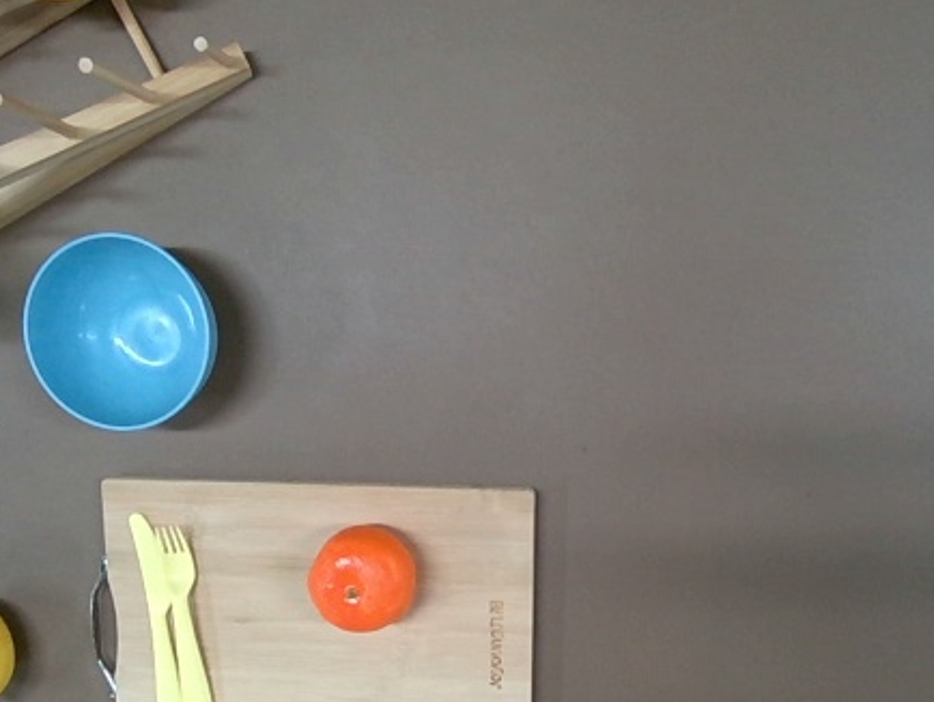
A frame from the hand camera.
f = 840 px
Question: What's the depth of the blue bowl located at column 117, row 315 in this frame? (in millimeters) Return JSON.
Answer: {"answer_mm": 606}

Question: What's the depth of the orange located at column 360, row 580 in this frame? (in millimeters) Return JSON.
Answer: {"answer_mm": 571}

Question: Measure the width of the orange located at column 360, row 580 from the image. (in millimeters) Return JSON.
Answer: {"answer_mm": 74}

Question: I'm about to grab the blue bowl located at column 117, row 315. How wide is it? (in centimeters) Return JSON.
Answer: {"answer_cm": 13.3}

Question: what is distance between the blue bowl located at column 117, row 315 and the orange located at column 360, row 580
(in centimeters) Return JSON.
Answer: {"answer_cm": 26.7}

